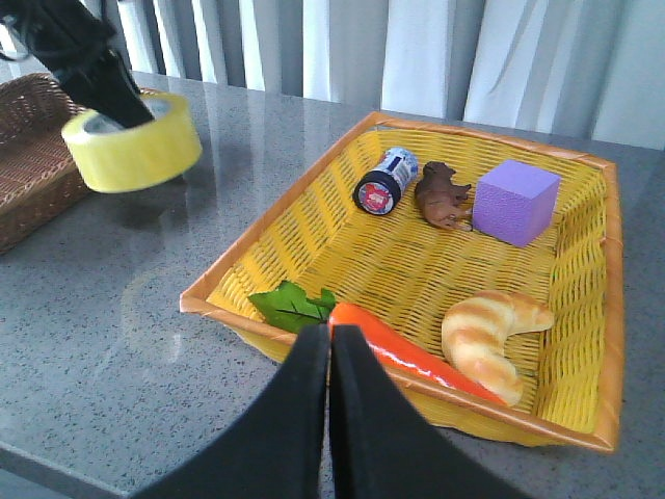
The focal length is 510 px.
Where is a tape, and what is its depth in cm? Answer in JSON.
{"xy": [118, 160], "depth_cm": 49.0}
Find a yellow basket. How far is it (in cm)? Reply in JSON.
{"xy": [391, 264], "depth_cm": 50.9}
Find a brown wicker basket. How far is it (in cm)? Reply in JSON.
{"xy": [43, 184], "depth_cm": 51.0}
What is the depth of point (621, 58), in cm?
69.1
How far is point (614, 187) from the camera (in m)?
0.525
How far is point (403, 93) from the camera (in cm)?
83.3
